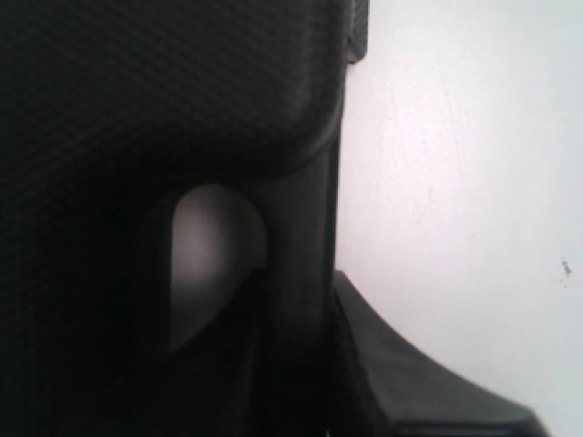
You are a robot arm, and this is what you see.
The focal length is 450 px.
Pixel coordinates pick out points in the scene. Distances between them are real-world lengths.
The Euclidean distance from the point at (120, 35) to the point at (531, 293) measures 127 mm.
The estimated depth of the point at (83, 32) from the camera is 71 mm.
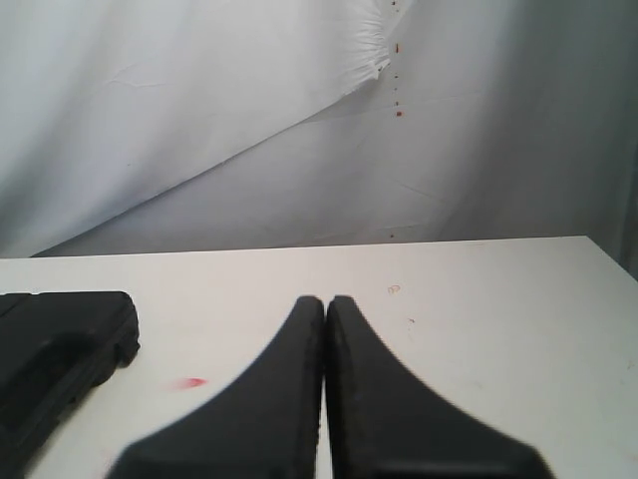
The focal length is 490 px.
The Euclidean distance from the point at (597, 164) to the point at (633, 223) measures 134 mm.
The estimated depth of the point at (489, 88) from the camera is 894 mm.
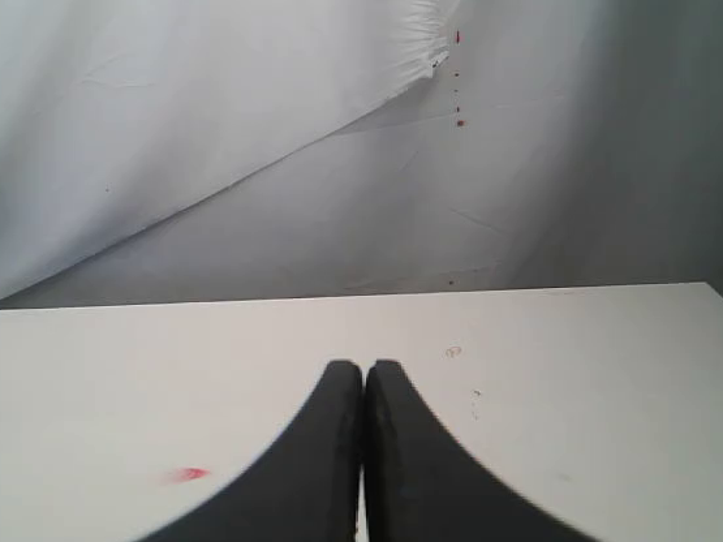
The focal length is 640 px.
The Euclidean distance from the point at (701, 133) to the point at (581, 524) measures 704 mm.
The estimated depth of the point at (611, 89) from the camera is 891 mm.
